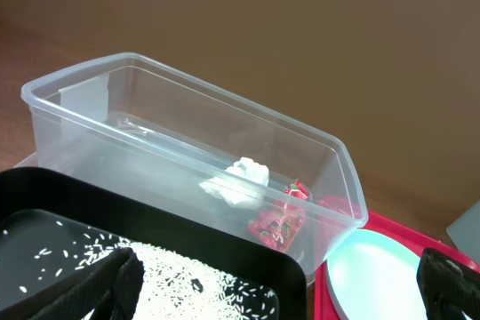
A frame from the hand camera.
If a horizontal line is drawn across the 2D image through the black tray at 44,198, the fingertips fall below it.
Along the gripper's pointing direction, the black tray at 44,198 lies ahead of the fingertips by 14 centimetres.
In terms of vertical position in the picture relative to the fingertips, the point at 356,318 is further down.
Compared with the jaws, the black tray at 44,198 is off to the left.
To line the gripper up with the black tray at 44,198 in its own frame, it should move 21 centimetres to the left and 7 centimetres down.
